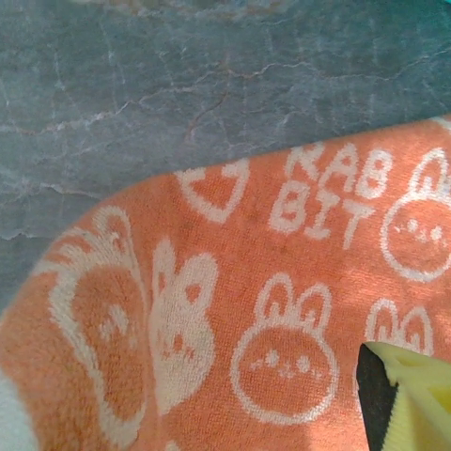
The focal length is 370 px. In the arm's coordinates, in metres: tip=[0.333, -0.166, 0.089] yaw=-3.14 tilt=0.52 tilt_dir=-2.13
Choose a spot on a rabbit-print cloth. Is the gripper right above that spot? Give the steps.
Rabbit-print cloth: pixel (252, 282)
Spot straight below the gripper: (197, 304)
Gap right in the image ≈ 0.025 m
Gap up in the image ≈ 0.008 m
Image right, in the arm's axes = (cos(yaw), sin(yaw)) = (cos(-3.14), sin(-3.14)) = (-1.000, -0.002)
Image up, in the arm's axes = (-sin(yaw), cos(yaw)) = (0.002, -1.000)
Move = gap right × image right + gap up × image up = 0.025 × (-1.000, -0.002) + 0.008 × (0.002, -1.000) = (-0.025, -0.008) m
Target = tip + move = (0.333, -0.166) + (-0.025, -0.008) = (0.308, -0.174) m
Length of the move = √((-0.025)² + (-0.008)²) = 0.026 m
Lined up (within 0.02 m)? 0.026 ≥ 0.02, so no
